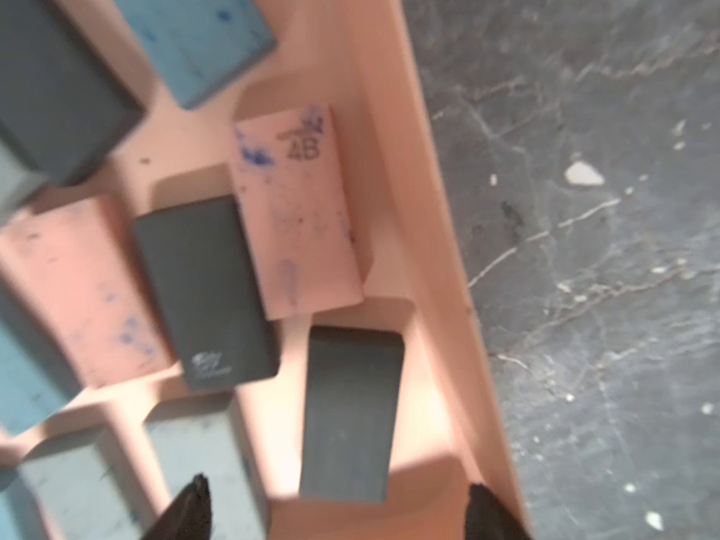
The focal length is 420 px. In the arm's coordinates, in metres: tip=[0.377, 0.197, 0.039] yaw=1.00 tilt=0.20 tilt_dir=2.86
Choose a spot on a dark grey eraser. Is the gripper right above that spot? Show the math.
Dark grey eraser: pixel (348, 416)
Where the gripper would land: (351, 432)
Error right in the picture ≈ 0.000 m
Error up in the picture ≈ 0.004 m
Picture right, in the arm's axes = (cos(yaw), sin(yaw)) = (cos(1.00), sin(1.00)) = (0.540, 0.841)
Picture up, in the arm's axes = (-sin(yaw), cos(yaw)) = (-0.841, 0.540)
Move = error right × picture right + error up × picture up = 0.000 × (0.540, 0.841) + 0.004 × (-0.841, 0.540) = (-0.003, 0.002) m
New position = tip + move = (0.377, 0.197) + (-0.003, 0.002) = (0.374, 0.199) m
Length of the move = √((-0.003)² + 0.002²) = 0.004 m
Lined up (within 0.02 m)? 0.004 < 0.02, so yes
